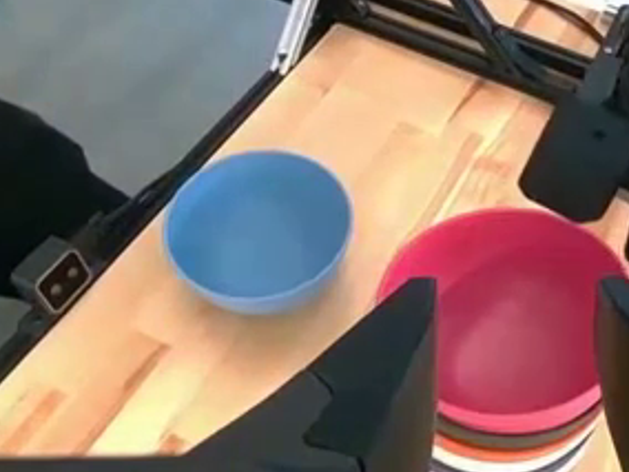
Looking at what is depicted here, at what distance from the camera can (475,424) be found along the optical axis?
0.372 meters

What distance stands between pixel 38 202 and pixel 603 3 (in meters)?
0.779

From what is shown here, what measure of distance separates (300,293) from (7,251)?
0.572 m

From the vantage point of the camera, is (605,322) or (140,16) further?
(140,16)

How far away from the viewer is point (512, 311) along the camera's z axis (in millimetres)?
434

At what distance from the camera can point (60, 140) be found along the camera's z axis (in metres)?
1.076

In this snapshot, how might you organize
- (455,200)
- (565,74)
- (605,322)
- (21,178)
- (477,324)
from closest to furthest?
(605,322)
(477,324)
(455,200)
(565,74)
(21,178)

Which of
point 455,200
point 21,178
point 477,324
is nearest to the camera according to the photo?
point 477,324

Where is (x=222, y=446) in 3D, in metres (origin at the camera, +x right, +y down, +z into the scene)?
(-0.007, 0.017, 0.063)

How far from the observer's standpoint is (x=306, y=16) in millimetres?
803

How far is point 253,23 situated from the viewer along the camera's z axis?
2131 mm

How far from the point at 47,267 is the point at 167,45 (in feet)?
5.206

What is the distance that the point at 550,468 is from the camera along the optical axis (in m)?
0.421

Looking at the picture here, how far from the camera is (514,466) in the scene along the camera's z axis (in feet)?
1.341

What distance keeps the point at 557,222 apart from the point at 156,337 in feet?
1.177

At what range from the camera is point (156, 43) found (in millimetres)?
2098

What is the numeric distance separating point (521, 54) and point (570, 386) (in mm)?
470

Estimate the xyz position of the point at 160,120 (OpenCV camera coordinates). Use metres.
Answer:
(-0.380, -0.298, 1.926)

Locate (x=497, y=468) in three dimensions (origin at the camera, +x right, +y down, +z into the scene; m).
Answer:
(0.105, 0.133, 0.408)

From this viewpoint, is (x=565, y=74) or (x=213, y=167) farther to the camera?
(x=565, y=74)

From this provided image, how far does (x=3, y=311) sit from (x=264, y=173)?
593 mm

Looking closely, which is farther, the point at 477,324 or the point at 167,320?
the point at 167,320

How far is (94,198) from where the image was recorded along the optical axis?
106.8 centimetres
